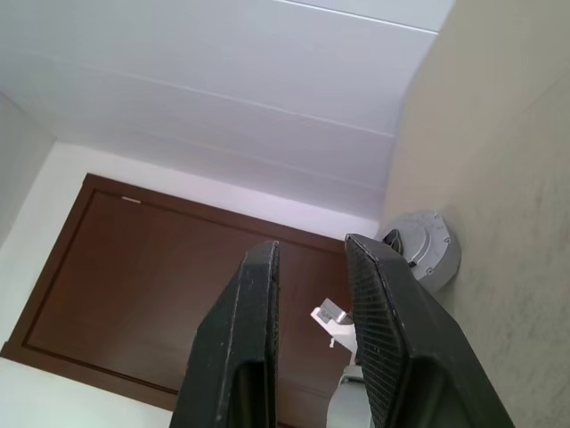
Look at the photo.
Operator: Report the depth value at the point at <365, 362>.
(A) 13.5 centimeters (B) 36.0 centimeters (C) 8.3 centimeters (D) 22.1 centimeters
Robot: C
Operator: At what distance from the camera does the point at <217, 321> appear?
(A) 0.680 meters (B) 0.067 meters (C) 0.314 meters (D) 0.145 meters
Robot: B
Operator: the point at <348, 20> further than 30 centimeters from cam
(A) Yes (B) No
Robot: A
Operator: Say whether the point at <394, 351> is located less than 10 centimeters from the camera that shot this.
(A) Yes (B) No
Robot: A
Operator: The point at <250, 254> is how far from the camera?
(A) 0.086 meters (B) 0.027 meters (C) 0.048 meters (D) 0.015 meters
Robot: A
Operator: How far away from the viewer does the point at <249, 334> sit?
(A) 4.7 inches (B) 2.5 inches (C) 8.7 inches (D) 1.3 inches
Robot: B
